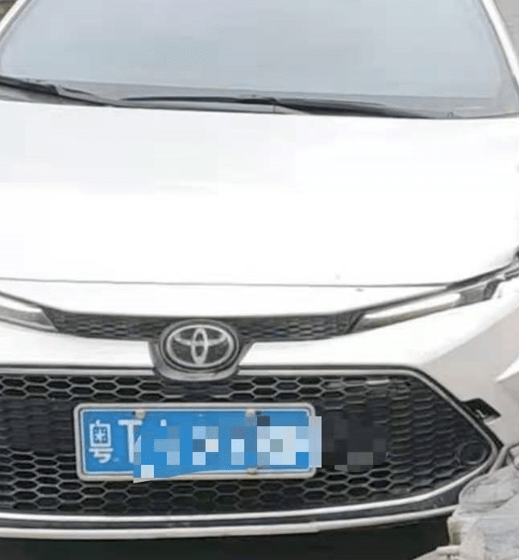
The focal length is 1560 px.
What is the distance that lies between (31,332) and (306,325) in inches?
23.6

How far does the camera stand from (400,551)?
387 cm

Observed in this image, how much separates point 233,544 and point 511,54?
1.77m

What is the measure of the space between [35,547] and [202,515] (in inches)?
25.3

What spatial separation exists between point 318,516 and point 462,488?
0.33 m

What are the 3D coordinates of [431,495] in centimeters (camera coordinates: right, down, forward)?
(39, 49, 353)

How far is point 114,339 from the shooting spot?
3394mm

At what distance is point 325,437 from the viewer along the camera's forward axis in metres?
3.43

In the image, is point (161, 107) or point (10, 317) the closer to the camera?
point (10, 317)

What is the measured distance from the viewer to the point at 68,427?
3.41 metres

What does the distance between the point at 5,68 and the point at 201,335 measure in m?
1.54

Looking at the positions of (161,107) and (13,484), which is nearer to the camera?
(13,484)

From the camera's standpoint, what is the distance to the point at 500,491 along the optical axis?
10.6 feet

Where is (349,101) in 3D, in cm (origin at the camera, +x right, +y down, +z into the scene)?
(25, -50, 436)

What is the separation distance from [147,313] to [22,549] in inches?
35.4

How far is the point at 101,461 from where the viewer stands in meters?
3.42

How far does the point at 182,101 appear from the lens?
4.35 m

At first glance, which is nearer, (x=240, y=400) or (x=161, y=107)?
(x=240, y=400)

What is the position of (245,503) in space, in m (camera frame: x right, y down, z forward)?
(-0.03, 0.50, 3.50)

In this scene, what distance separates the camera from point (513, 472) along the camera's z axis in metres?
3.32

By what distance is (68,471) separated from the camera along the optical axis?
136 inches
